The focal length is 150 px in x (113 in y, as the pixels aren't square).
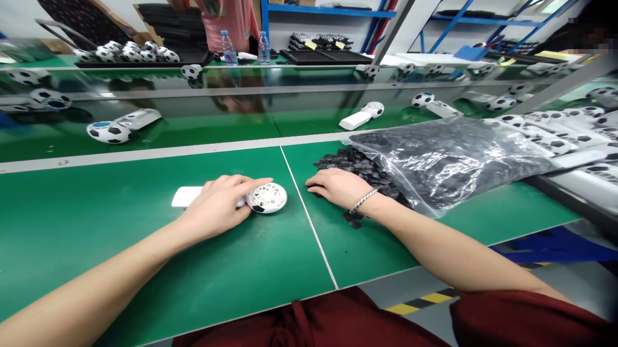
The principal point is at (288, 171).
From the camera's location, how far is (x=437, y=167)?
274mm

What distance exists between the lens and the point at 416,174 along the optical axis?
0.907 feet

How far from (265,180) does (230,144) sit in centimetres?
18.5

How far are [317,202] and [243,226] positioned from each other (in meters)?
0.14

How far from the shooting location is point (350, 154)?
13.68 inches

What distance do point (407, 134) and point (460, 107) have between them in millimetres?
658

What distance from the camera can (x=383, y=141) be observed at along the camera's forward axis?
1.079 feet

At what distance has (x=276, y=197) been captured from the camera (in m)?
0.23

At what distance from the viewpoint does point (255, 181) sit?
225mm

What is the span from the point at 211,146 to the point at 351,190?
318mm

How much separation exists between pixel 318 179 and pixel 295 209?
0.271 ft

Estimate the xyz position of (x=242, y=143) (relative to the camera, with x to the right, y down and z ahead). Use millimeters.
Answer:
(-108, -88, 356)

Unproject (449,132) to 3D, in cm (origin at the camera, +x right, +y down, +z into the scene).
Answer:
(34.8, -11.3, 32.4)

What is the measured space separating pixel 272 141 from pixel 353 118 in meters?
0.27

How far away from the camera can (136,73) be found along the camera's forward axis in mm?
716

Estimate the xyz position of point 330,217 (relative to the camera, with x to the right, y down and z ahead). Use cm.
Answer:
(7.3, 10.5, 25.9)

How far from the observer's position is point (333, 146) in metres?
0.39

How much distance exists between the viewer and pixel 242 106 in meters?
1.26
